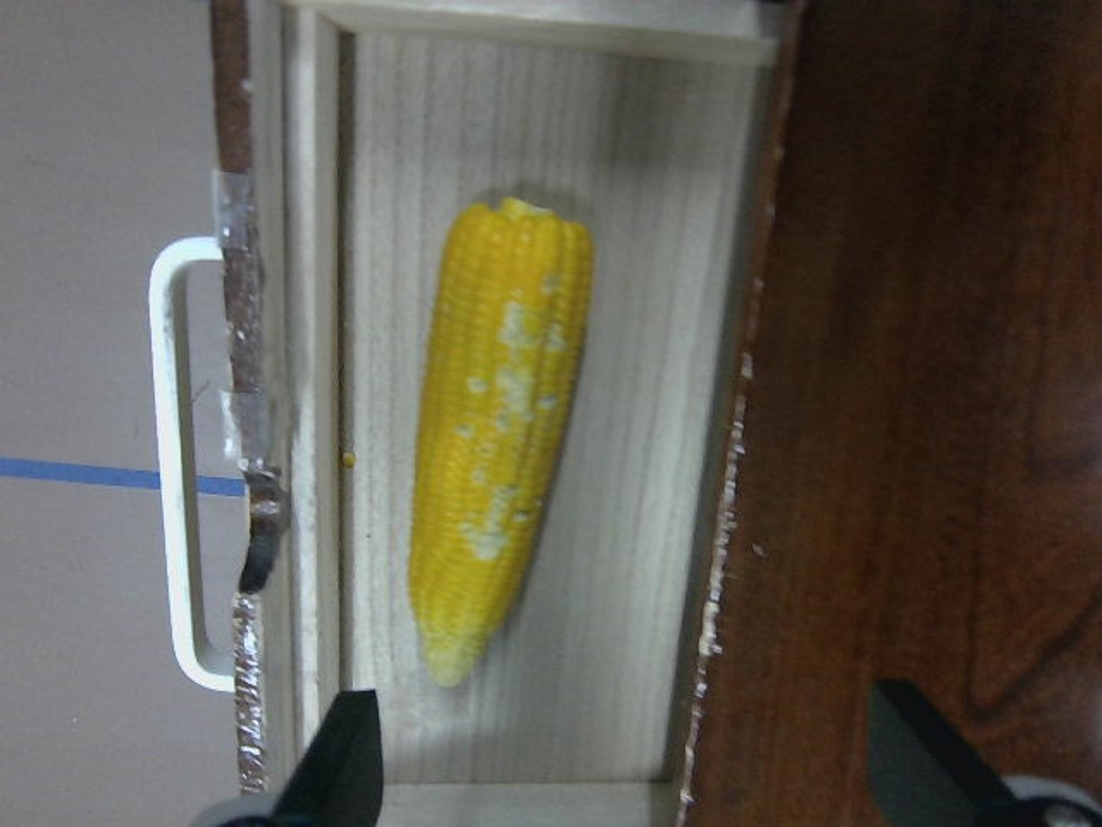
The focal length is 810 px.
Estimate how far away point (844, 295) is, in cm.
22.7
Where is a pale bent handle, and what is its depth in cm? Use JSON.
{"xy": [169, 279], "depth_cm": 25.4}
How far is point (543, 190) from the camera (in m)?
0.27
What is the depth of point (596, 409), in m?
0.29
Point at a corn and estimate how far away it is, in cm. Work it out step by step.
Position in the image: (507, 335)
Edge pixels: (419, 432), (557, 453)
Size in the image = sqrt((557 - 419)**2 + (453 - 432)**2) = 140 px
Physical size ~ 4.7 cm
Distance from the camera = focal length * physical size / size in the image = 810 * 4.7 / 140 = 27.2 cm
